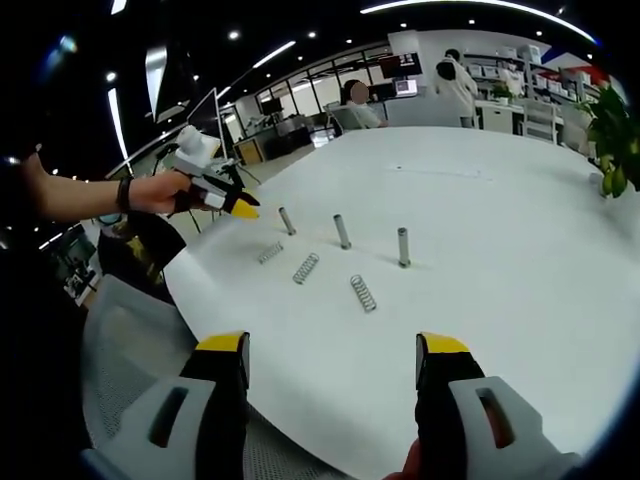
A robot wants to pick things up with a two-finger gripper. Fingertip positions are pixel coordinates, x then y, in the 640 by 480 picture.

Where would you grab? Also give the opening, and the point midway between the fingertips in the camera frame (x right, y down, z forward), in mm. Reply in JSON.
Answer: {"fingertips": [[392, 255], [414, 243]], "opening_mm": 35, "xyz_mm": [96, 7, 259]}

